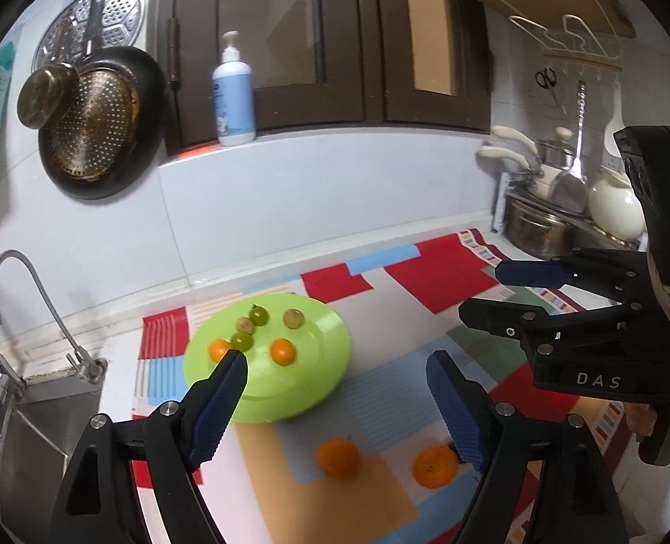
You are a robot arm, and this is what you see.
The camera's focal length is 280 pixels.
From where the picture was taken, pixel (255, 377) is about 30.1 cm away.
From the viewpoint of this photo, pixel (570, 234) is 45.3 cm away.
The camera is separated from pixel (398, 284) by 45.9 cm.
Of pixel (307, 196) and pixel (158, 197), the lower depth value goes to pixel (158, 197).
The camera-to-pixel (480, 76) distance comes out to 49.7 cm.
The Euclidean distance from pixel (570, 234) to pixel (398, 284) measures 44.7 cm.
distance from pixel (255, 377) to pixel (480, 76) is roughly 80.6 cm
